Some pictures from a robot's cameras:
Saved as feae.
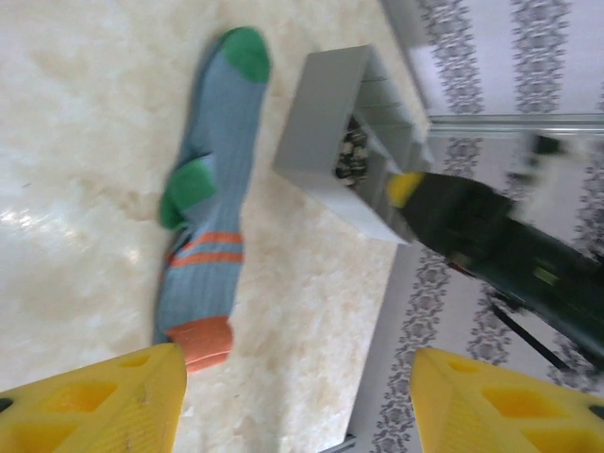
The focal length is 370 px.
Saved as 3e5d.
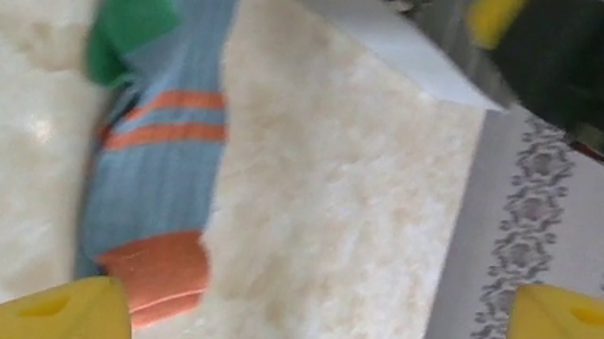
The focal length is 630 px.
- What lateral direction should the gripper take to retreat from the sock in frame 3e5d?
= right
